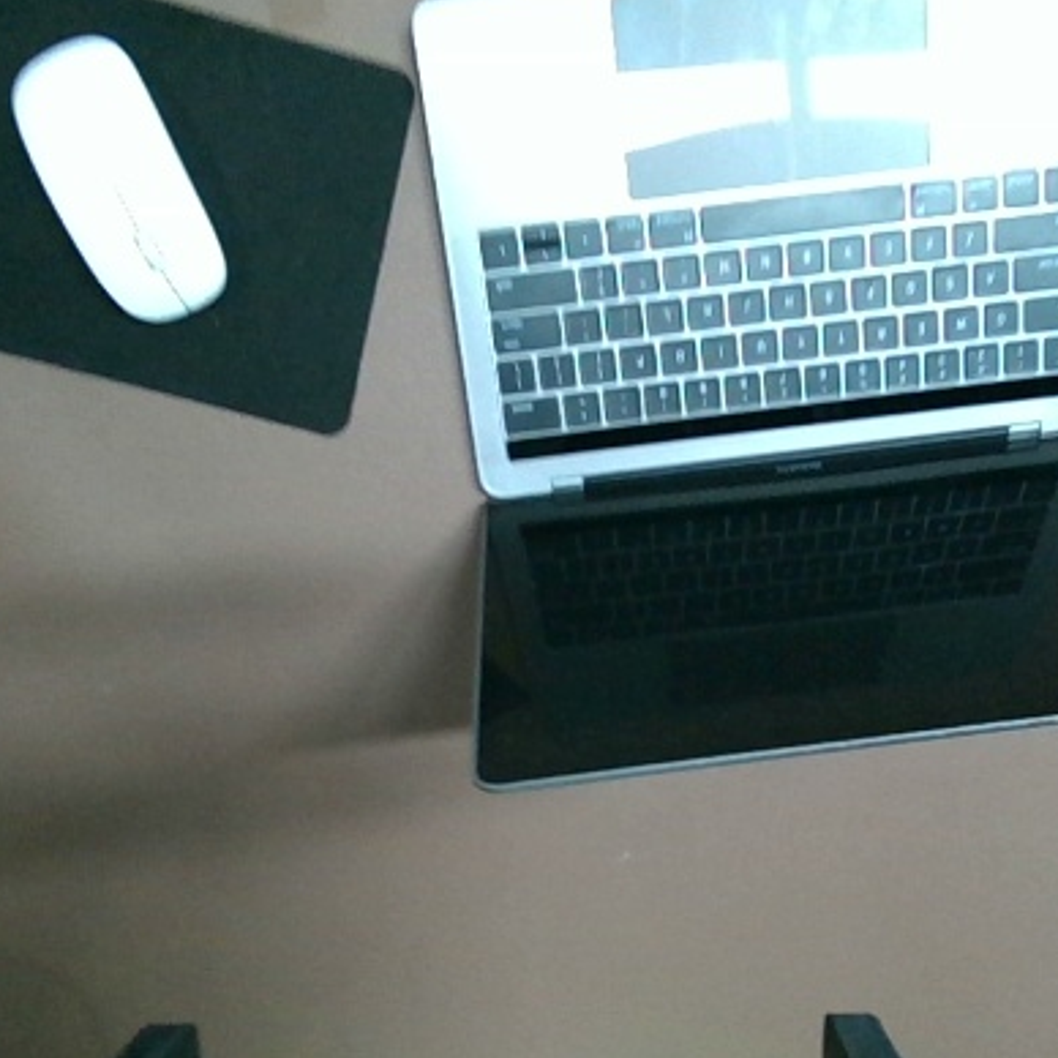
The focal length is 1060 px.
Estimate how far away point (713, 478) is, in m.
0.51
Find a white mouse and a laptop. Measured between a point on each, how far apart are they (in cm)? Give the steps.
White mouse: at (118, 184), depth ≈ 44.1 cm
Laptop: at (778, 230), depth ≈ 47.3 cm
Gap across the image ≈ 28.3 cm
Depth gap = 47.3 − 44.1 = 3.2 cm
Straight-line distance = √(gap across the image² + depth gap²) = √(28.3² + 3.2²) = 28.5 cm
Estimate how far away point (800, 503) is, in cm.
47.6
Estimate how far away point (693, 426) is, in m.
0.50
